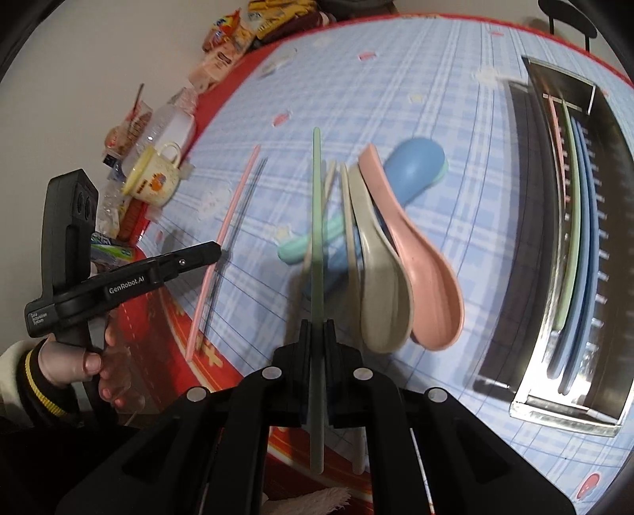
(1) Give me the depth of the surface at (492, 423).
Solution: 9.1 cm
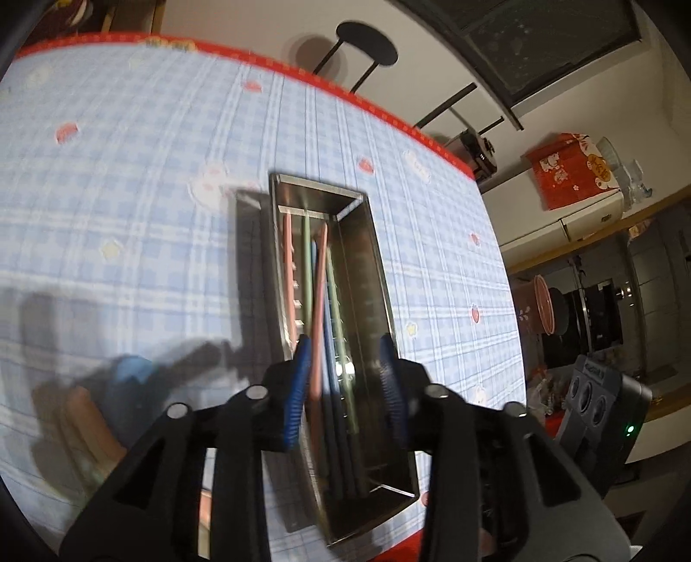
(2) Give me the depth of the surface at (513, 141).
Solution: 133.7 cm
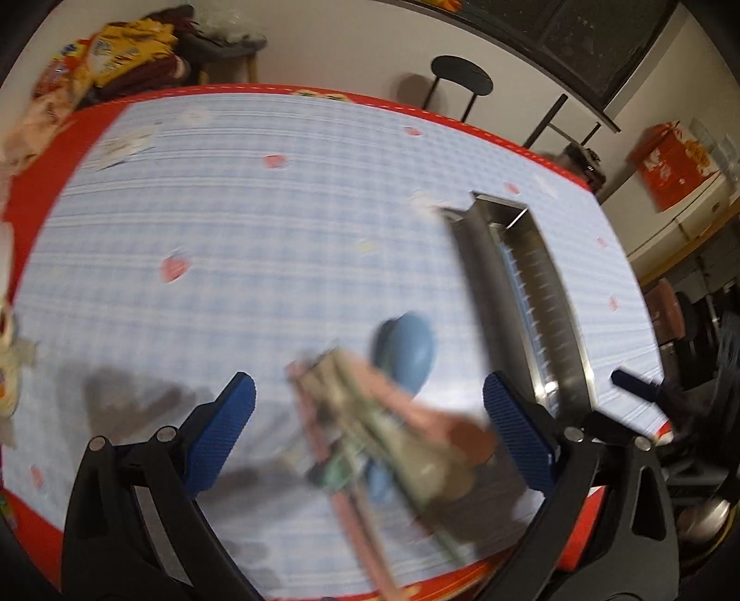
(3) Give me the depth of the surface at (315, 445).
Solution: 17.7 cm
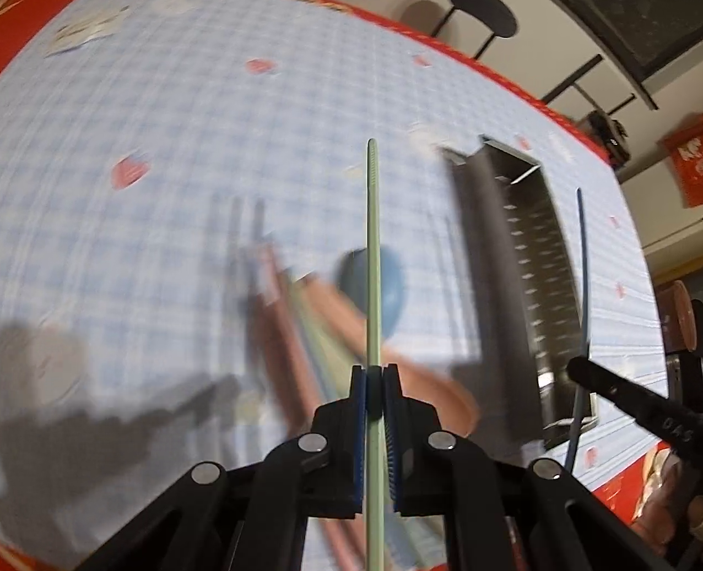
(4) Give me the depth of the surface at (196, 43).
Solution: 24.7 cm
